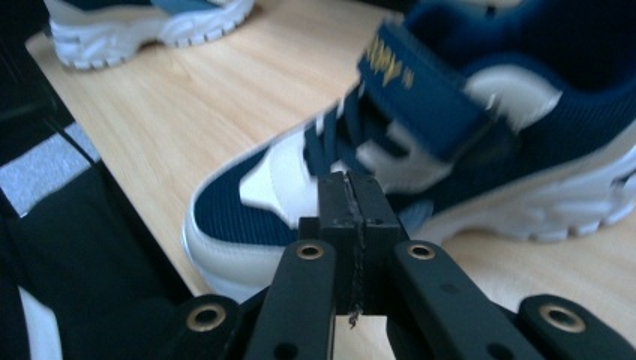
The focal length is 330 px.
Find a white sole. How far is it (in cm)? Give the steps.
Location: (98, 45)
Edges: (54, 46), (234, 27)
Span in the image = √((234 − 54)² + (46 − 27)²) = 181 px
Real span ≈ 18.6 cm
Depth = focal length × real span ÷ span in the image = 330 × 18.6 ÷ 181 = 33.9 cm
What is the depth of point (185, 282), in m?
0.182
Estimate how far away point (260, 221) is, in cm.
13.4
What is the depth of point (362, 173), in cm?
11.0
